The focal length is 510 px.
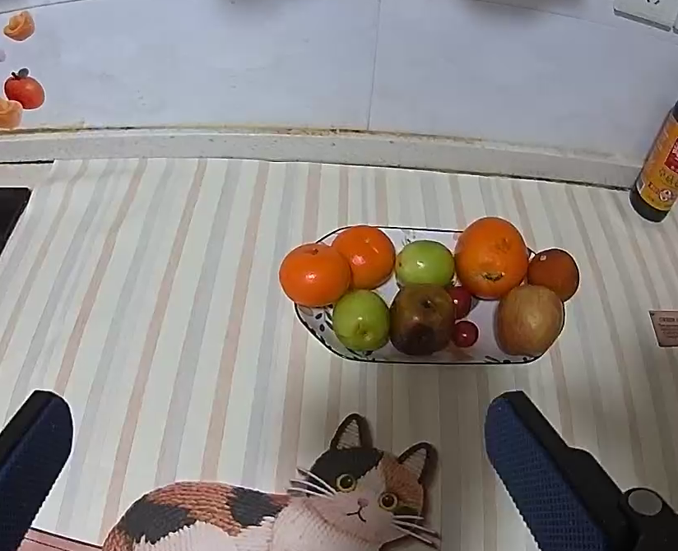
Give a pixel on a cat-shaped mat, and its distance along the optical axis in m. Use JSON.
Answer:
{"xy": [272, 535], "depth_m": 0.368}

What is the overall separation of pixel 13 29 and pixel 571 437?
752mm

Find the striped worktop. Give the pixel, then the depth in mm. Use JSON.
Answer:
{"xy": [141, 281], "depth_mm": 504}

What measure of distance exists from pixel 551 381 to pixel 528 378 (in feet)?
0.087

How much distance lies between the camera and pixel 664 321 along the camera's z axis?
1.684 ft

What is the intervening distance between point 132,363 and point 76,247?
17.3 cm

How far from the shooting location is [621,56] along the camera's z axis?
0.491 m

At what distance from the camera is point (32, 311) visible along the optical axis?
46.9cm

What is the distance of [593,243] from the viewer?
577mm

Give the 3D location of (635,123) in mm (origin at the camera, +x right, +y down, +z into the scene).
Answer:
(403, -192, 569)

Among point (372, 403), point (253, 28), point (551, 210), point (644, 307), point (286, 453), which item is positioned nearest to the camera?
point (286, 453)

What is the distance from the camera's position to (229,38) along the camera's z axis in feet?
1.624

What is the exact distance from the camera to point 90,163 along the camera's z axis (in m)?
0.607

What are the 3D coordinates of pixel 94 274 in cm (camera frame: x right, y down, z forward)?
(-26.5, 0.1, 50.4)

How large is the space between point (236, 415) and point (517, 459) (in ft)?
1.189

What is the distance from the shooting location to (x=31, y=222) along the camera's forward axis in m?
0.540

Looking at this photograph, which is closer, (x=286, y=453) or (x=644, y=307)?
(x=286, y=453)

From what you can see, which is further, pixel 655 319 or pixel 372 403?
pixel 655 319

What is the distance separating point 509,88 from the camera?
1.781ft
